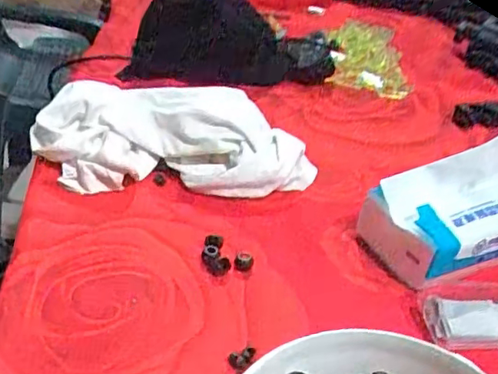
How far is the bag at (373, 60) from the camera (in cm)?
84.8
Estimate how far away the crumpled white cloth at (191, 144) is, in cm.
55.8
